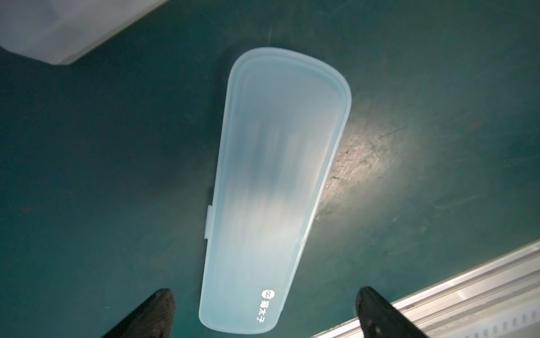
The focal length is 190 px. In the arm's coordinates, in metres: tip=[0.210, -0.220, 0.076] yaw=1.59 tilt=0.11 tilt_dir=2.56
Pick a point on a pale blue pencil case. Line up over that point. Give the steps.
Pale blue pencil case: pixel (274, 190)
Spot straight below the gripper: (263, 218)
Error right in the picture ~ 0.008 m
Error up in the picture ~ 0.022 m
Picture right, in the arm's axes = (cos(yaw), sin(yaw)) = (cos(1.59), sin(1.59)) = (-0.019, 1.000)
Picture up, in the arm's axes = (-sin(yaw), cos(yaw)) = (-1.000, -0.019)
Move = error right * picture right + error up * picture up = 0.008 * (-0.019, 1.000) + 0.022 * (-1.000, -0.019) = (-0.022, 0.008) m
Target = tip + move = (0.210, -0.220) + (-0.022, 0.008) = (0.188, -0.212) m
Length of the move = sqrt((-0.022)**2 + 0.008**2) = 0.023 m
Lined up already (within 0.02 m)? 0.023 >= 0.02, so no
